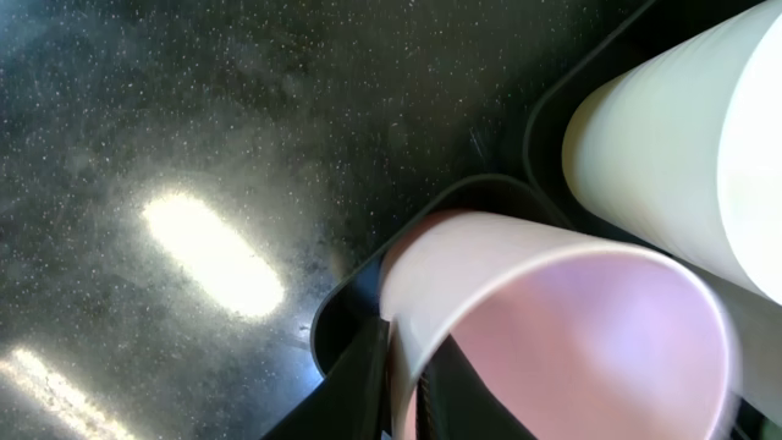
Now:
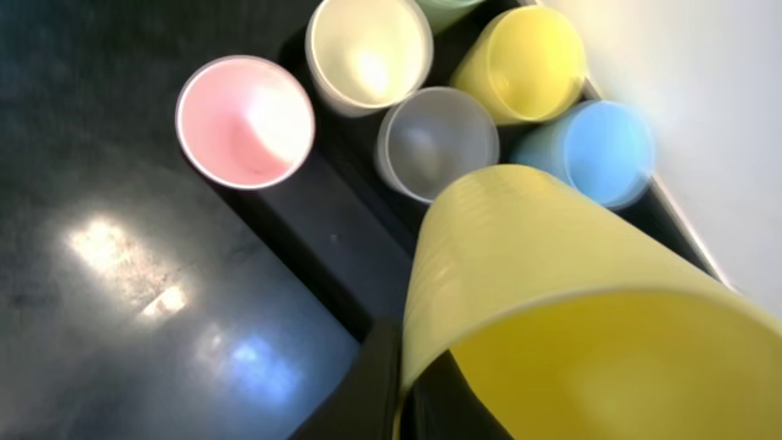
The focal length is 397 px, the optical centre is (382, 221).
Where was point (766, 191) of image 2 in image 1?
out of view
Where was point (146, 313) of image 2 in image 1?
out of view
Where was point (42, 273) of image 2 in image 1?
out of view
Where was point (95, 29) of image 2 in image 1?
[174, 95]
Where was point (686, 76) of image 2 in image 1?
out of view
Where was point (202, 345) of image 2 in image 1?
out of view
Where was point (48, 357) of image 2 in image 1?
out of view
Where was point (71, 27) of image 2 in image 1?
[135, 96]
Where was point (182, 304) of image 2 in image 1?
out of view
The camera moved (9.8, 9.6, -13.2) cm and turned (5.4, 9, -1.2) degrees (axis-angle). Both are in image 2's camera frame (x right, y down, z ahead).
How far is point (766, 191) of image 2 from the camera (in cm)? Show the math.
Match in image 1: out of view, so can't triangulate
Depth by eye ≈ 25.3 cm
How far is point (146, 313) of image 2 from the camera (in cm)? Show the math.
Match in image 1: out of view, so can't triangulate
Depth by eye ≈ 28.3 cm
